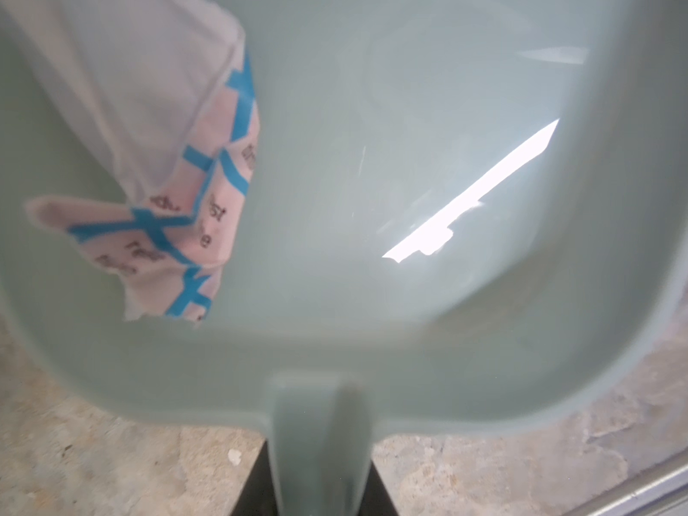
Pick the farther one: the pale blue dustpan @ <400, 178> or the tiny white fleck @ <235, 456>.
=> That would be the tiny white fleck.
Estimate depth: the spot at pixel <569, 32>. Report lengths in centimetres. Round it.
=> It's roughly 8 cm from the lens.
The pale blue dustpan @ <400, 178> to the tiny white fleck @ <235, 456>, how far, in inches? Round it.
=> Somewhere around 5 in.
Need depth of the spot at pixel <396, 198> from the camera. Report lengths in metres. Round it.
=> Roughly 0.09 m from the viewpoint.
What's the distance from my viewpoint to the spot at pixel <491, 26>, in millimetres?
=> It's roughly 79 mm from the lens.
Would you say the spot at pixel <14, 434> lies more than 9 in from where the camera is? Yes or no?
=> no
